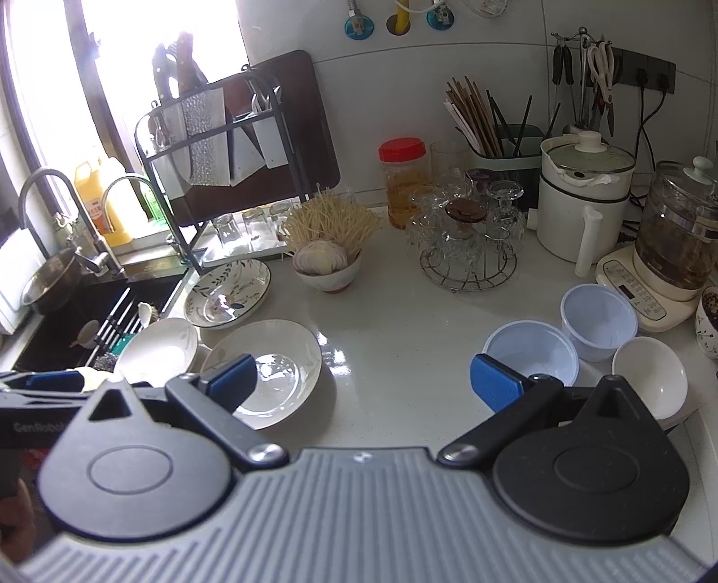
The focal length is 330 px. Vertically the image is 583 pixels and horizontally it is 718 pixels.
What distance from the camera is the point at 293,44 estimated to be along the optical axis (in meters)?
0.53

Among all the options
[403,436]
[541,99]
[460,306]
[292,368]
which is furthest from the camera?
[541,99]

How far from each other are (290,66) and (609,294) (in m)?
0.67

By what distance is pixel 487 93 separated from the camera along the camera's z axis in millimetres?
540

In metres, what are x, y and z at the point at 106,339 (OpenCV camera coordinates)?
(-0.645, 0.161, 0.636)

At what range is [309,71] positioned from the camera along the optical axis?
0.55 meters

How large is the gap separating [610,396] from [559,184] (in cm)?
48.0

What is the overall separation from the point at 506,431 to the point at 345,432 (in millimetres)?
340

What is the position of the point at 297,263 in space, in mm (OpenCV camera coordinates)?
(-102, -18, 502)

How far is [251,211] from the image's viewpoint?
675mm

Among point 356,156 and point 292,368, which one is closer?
point 292,368

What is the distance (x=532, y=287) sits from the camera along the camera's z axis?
48.0 centimetres

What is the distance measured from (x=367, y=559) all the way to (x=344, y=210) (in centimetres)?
53.9

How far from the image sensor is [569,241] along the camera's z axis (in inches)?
18.79

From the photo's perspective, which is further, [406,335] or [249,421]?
[406,335]

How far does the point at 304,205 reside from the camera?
0.56 meters

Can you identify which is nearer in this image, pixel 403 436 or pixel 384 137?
pixel 403 436

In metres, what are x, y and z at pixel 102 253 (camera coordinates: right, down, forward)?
(-0.748, -0.062, 0.729)

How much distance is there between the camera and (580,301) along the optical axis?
401 millimetres

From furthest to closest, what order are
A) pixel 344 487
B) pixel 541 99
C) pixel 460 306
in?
pixel 541 99, pixel 460 306, pixel 344 487

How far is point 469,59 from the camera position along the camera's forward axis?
1.740 feet

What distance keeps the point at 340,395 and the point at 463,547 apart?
15.33 inches

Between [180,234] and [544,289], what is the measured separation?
693 millimetres
